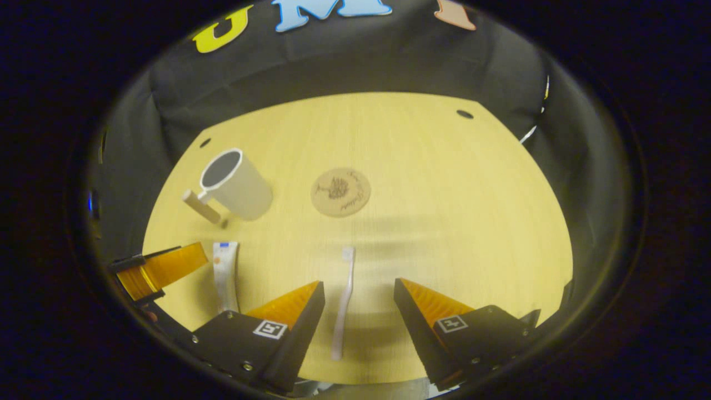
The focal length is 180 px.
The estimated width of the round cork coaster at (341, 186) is 9.5 cm.
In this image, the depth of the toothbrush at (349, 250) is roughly 23.1 cm.
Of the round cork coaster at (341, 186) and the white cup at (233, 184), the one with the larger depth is the round cork coaster.
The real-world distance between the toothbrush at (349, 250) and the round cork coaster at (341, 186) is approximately 11.6 cm.
